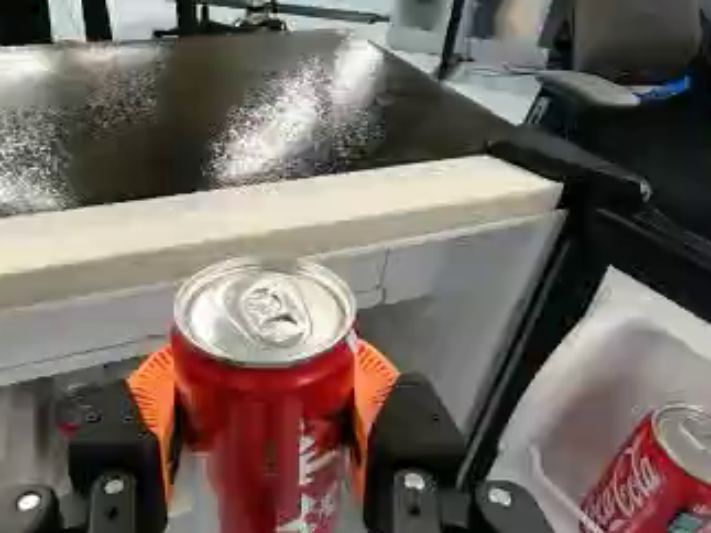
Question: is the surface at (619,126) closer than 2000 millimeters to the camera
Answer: Yes

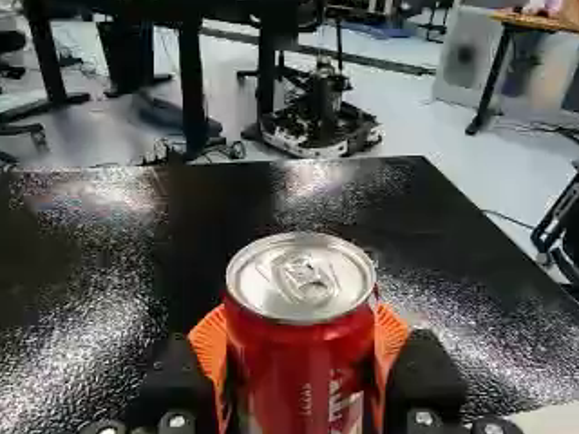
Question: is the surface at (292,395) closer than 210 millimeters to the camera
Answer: Yes

